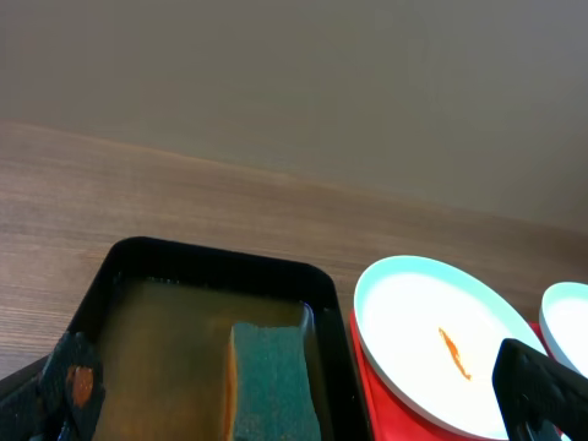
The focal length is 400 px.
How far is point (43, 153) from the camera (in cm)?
48.5
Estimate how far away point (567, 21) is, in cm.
55.5
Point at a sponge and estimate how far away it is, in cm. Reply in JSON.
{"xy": [270, 412], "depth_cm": 23.8}
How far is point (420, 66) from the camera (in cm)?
56.6
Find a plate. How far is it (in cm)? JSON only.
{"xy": [436, 320], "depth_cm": 37.7}
